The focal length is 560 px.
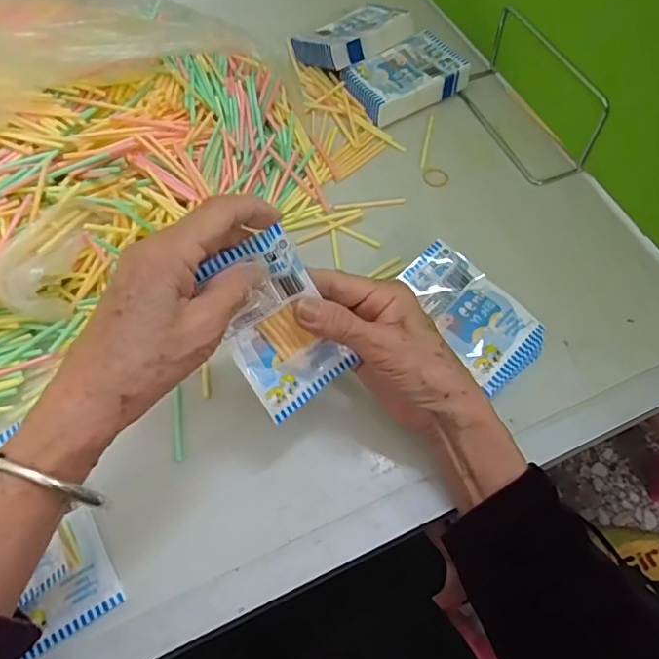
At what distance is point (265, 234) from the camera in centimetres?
30.8

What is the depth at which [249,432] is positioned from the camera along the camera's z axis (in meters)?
0.39

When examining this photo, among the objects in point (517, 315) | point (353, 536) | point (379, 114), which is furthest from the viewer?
point (379, 114)

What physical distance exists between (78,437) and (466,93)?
46.1cm

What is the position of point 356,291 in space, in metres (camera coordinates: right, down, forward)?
(0.016, -0.023, 0.335)

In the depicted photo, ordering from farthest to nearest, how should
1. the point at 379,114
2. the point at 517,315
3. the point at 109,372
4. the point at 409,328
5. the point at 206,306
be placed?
the point at 379,114 > the point at 517,315 > the point at 409,328 > the point at 206,306 > the point at 109,372

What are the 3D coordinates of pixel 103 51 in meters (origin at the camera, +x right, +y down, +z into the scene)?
(-0.179, -0.221, 0.437)

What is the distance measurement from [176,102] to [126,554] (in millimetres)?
344

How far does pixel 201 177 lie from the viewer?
1.481 ft

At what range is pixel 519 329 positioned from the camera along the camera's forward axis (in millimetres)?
394

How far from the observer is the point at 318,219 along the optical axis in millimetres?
465

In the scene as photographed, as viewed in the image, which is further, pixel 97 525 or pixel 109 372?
pixel 97 525

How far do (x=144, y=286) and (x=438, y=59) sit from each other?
405 mm

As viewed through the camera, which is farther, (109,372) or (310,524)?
(310,524)

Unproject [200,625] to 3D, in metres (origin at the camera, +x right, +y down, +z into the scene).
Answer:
(-0.074, 0.170, 0.337)

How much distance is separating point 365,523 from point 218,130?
335 mm

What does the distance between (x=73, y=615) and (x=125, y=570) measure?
0.111 feet

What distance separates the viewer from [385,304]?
331 millimetres

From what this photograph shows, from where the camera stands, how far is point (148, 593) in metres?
0.34

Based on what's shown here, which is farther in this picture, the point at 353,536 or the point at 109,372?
the point at 353,536

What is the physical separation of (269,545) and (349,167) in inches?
12.38

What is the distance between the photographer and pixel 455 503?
35.5 centimetres

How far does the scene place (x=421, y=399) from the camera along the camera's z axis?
32.4 centimetres
